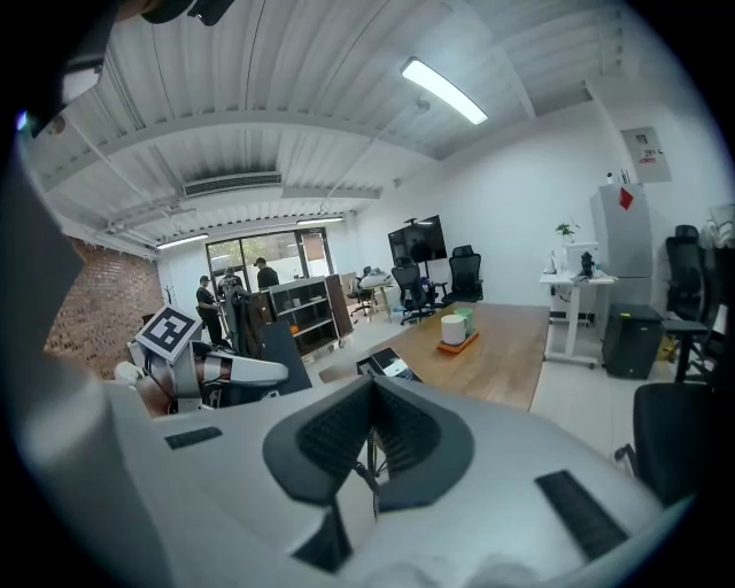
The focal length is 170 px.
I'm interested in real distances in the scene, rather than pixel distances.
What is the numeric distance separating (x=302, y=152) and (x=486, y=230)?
270.9cm

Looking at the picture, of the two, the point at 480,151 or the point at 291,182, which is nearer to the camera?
the point at 480,151

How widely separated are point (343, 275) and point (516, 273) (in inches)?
152.31

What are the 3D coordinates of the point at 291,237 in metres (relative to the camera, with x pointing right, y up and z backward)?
(-2.132, 1.515, -4.364)

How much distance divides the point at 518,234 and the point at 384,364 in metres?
2.378

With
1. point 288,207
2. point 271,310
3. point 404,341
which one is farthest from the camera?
point 288,207

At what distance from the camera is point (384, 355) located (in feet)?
1.528

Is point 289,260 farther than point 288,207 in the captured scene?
Yes

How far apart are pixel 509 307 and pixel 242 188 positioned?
3.013 m

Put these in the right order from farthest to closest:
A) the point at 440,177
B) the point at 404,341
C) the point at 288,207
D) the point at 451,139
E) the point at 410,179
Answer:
the point at 288,207
the point at 410,179
the point at 440,177
the point at 451,139
the point at 404,341

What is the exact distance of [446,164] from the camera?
7.350 feet

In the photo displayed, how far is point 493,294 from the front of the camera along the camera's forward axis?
2143 millimetres

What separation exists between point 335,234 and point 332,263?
2.715ft

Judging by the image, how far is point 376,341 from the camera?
7.705 ft

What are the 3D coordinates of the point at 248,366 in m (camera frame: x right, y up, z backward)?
(-0.133, -0.082, -0.159)

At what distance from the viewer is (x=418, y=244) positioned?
107.15 inches

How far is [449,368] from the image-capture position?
46.4cm

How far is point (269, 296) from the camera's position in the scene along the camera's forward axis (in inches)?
62.75

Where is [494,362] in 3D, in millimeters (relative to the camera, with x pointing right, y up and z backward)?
(366, -204, -422)

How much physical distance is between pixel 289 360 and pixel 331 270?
4717mm

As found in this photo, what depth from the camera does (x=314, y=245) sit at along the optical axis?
4.655 metres

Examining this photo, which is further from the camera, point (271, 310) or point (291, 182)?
point (291, 182)

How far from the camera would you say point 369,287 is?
116.62 inches
